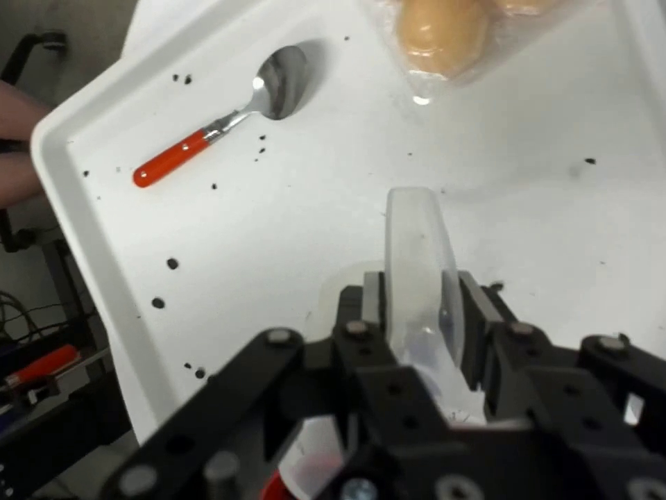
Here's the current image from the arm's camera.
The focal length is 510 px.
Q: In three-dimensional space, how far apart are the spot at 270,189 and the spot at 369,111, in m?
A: roughly 0.094 m
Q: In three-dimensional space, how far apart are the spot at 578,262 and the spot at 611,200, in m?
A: roughly 0.039 m
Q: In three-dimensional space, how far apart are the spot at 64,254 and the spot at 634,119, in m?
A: roughly 1.717 m
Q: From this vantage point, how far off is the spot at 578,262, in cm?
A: roughly 30.0 cm
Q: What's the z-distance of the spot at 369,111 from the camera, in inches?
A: roughly 13.0 in
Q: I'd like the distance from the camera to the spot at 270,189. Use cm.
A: roughly 37.4 cm
